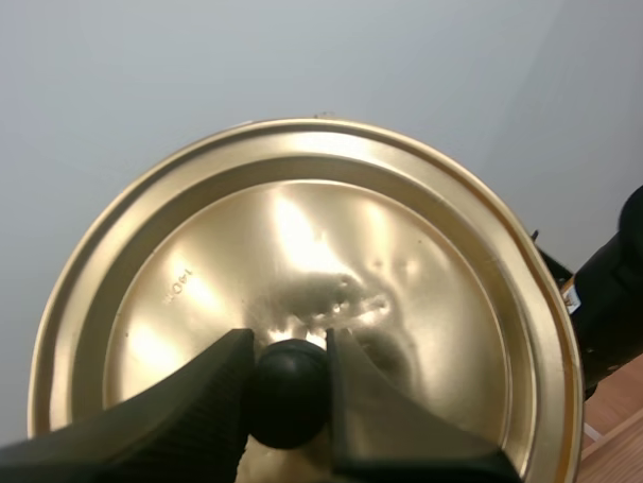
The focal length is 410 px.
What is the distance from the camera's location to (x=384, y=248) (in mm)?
143

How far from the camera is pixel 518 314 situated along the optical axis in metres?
0.129

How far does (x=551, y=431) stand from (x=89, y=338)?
152 mm

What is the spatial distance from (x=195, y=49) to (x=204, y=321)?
0.321 metres

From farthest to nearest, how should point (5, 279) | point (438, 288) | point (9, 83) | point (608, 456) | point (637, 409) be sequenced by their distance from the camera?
point (637, 409) > point (608, 456) > point (5, 279) > point (9, 83) > point (438, 288)

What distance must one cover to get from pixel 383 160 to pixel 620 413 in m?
0.584

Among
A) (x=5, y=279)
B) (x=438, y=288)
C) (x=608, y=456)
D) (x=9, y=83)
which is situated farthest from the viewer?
(x=608, y=456)

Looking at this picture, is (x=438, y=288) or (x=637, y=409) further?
(x=637, y=409)

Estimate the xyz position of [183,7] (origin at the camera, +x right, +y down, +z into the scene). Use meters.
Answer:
(-0.123, -0.208, 0.368)

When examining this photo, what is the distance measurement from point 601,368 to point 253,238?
0.236m

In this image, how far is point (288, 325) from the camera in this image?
141mm

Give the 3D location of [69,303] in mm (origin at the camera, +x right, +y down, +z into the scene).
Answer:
(-85, 21, 141)

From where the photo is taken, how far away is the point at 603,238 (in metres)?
0.601

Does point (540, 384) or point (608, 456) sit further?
point (608, 456)

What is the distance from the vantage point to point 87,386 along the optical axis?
0.461ft

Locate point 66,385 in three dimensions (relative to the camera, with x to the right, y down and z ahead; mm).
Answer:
(-84, 48, 137)

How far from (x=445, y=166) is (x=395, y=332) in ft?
0.192

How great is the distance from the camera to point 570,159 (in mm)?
539

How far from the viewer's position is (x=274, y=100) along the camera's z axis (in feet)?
1.351

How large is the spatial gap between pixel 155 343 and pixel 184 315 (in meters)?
0.014

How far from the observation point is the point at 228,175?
0.481 ft

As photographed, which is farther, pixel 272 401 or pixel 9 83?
pixel 9 83

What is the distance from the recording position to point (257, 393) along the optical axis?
11.5cm
